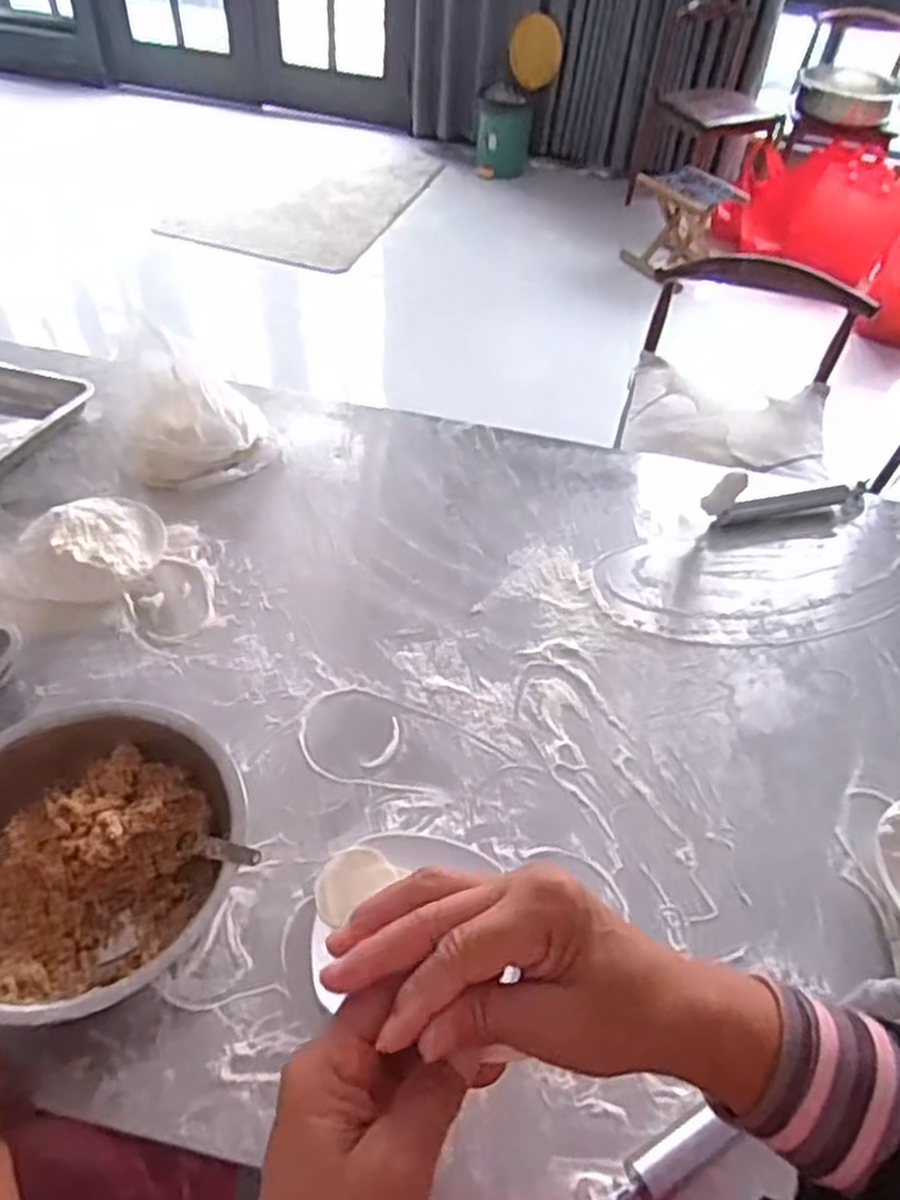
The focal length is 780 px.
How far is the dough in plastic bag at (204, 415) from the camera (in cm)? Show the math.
Edges: (112, 432), (274, 432)
True span ~ 23.1 cm
Span in the image = 274 - 112 = 162 px
Distance from the camera = focal length * true span / span in the image = 780 * 23.1 / 162 = 111.2 cm
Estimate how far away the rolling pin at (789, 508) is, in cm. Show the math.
Edges: (715, 519), (863, 493)
True span ~ 22.6 cm
Span in the image = sqrt((863 - 715)**2 + (519 - 493)**2) = 150 px
Distance from the camera = focal length * true span / span in the image = 780 * 22.6 / 150 = 117.5 cm
